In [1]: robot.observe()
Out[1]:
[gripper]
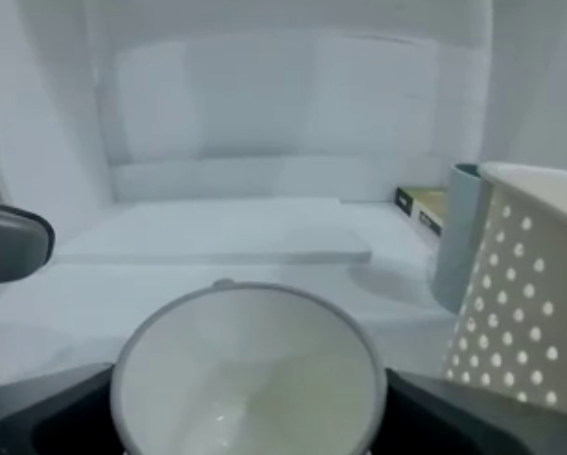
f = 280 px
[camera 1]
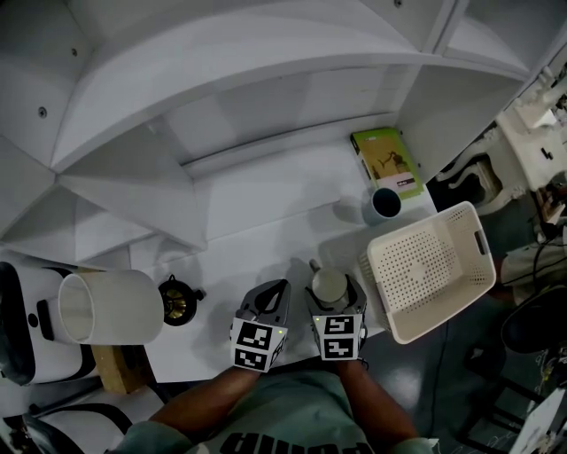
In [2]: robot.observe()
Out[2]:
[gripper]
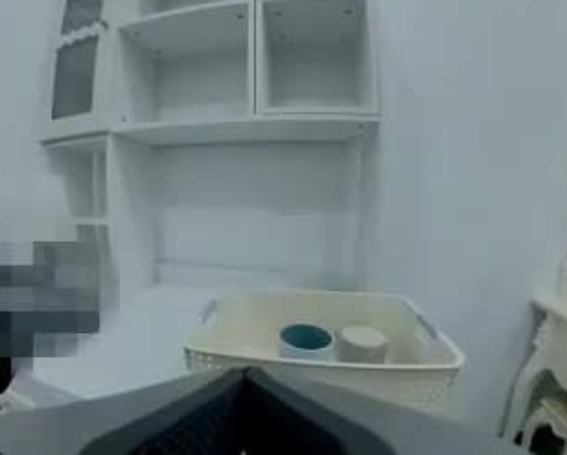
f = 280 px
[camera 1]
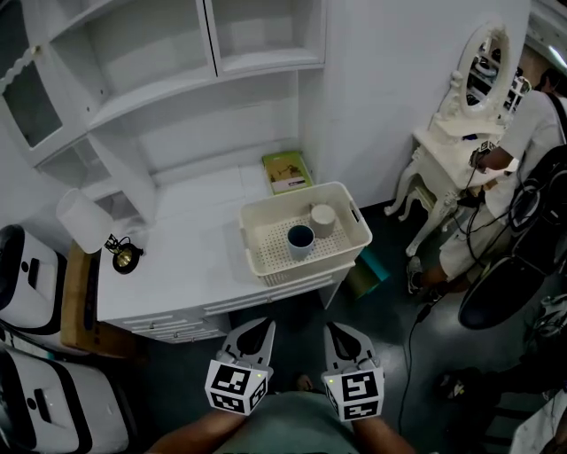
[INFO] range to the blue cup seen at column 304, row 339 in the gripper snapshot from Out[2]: 16.4 inches
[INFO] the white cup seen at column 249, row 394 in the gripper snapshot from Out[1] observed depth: 3.7 inches
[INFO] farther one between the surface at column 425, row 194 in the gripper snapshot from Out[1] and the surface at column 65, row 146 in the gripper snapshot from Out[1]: the surface at column 425, row 194 in the gripper snapshot from Out[1]
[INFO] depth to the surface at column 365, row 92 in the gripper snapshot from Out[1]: 17.1 inches
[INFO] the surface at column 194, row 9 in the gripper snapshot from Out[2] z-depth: 23.7 inches
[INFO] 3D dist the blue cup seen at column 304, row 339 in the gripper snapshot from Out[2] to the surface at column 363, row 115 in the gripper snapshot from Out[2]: 19.3 inches
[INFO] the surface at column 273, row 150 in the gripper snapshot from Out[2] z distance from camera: 34.3 inches
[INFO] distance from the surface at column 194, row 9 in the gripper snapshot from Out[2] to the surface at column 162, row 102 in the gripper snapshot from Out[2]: 14.2 inches
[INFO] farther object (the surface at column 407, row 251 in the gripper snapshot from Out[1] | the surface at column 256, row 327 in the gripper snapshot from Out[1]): the surface at column 407, row 251 in the gripper snapshot from Out[1]
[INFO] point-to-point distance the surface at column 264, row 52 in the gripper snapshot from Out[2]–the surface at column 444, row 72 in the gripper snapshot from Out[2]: 21.0 inches
